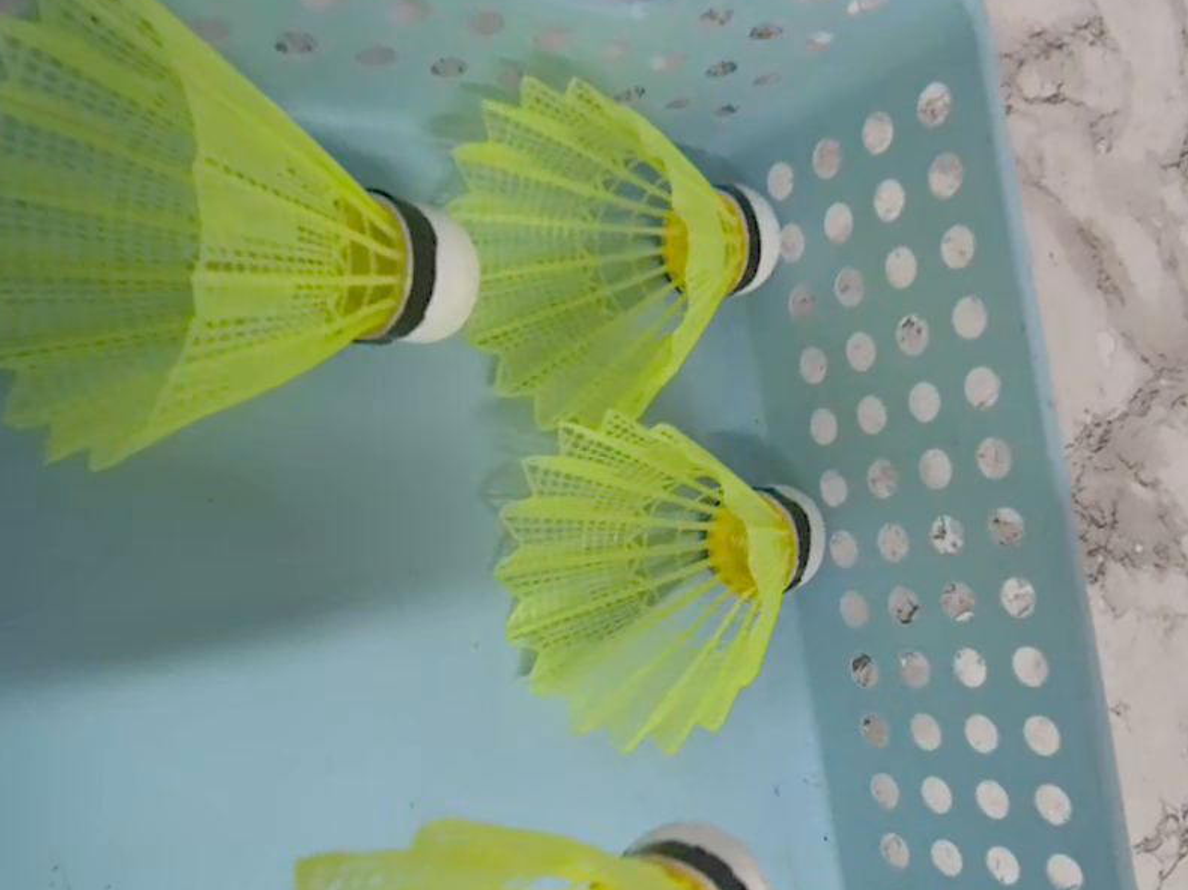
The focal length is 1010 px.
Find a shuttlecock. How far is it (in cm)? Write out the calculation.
Location: (184, 260)
Endpoints: (39, 426), (276, 107)
Size in the image = sqrt((276 - 39)^2 + (426 - 107)^2) = 397 px
Physical size: about 5.9 cm
Depth = focal length * physical size / size in the image = 1010 * 5.9 / 397 = 15.0 cm
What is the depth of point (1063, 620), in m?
0.22
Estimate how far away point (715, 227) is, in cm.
21.9
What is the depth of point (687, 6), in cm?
19.4
